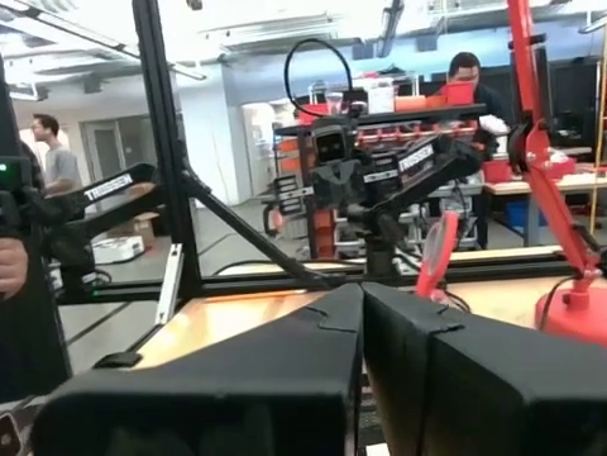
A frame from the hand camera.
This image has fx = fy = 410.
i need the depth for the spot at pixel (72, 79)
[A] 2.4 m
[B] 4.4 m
B
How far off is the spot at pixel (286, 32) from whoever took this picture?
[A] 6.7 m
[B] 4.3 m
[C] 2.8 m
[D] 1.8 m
B
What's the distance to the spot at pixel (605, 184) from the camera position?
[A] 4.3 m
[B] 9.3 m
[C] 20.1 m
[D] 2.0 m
D
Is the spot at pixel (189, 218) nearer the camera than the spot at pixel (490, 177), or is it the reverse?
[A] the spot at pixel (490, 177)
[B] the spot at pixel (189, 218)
B
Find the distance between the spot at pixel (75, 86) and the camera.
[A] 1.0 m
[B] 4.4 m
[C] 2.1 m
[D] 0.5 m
B
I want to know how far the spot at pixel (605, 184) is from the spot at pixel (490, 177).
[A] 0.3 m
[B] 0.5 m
B
